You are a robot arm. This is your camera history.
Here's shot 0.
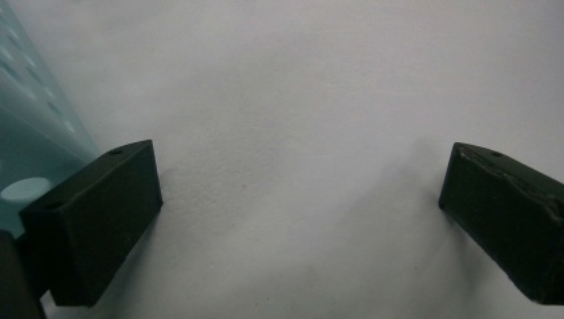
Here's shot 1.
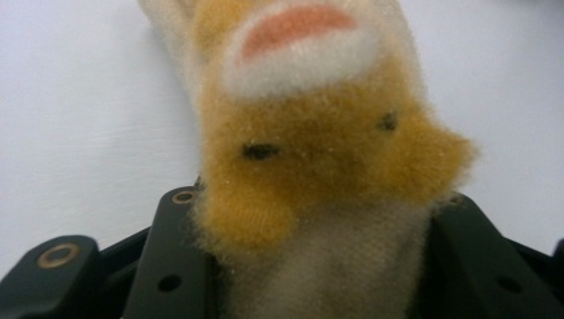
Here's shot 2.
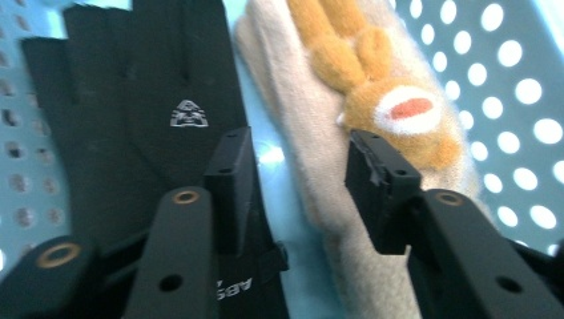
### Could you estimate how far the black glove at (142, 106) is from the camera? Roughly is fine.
It's about 0.13 m away.

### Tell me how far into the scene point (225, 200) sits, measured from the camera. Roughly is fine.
I'd say 0.08 m.

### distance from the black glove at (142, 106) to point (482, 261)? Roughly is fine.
I'd say 0.13 m.

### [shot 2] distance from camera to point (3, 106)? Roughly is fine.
Point (3, 106) sits about 0.13 m away.

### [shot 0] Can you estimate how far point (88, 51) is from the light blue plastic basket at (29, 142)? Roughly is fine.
Around 0.07 m, point to point.

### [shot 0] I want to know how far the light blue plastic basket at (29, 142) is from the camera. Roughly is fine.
That's 0.06 m.

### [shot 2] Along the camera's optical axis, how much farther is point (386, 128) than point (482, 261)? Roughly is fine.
Looks like 0.05 m.

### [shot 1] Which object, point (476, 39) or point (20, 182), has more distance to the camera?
The farther one is point (476, 39).

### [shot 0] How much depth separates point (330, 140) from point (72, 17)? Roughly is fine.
Depth difference is 0.02 m.

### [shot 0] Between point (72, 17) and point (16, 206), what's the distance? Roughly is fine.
Around 0.10 m, point to point.

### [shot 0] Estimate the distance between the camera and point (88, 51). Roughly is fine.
The camera is 0.12 m from point (88, 51).

